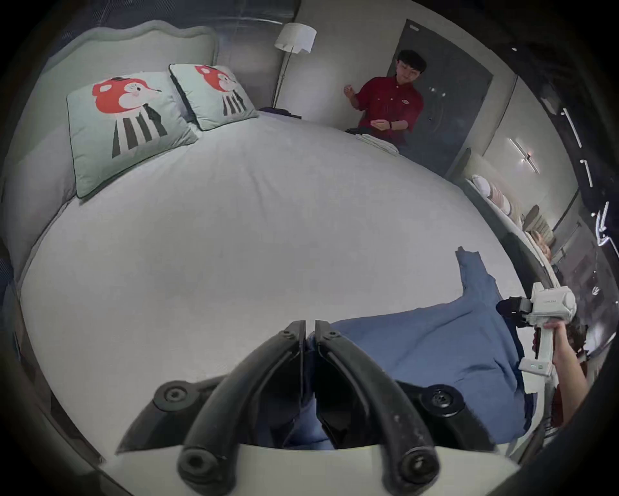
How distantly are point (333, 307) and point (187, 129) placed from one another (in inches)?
25.51

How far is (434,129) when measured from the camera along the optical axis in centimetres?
183.5

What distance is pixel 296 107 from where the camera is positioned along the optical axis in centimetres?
201.1

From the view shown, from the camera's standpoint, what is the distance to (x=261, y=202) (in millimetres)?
317

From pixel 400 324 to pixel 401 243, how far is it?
17.6 cm

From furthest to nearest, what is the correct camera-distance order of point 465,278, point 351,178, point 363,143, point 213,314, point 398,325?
point 363,143 → point 351,178 → point 465,278 → point 398,325 → point 213,314

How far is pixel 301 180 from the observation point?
401 millimetres

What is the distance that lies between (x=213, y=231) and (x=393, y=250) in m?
0.306

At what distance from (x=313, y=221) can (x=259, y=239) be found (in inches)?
4.03

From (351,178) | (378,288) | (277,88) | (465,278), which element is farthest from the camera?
(277,88)

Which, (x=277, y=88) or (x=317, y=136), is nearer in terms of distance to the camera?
(x=317, y=136)

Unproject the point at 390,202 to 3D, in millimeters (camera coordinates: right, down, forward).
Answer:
(212, -119, 443)

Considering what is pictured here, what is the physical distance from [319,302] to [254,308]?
78mm

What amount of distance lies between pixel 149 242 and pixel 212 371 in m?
0.206

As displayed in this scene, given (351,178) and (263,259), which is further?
(351,178)

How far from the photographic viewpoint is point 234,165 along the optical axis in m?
0.390

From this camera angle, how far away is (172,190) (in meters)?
0.287

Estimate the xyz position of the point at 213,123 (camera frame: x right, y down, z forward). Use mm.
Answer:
(-393, -512, 570)

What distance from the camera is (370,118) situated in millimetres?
1091

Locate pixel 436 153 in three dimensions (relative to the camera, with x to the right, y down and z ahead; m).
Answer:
(1.889, -1.419, 2.073)

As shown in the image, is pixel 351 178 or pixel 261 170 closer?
pixel 261 170

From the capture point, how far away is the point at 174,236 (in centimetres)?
22.5

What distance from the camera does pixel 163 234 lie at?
0.222 metres
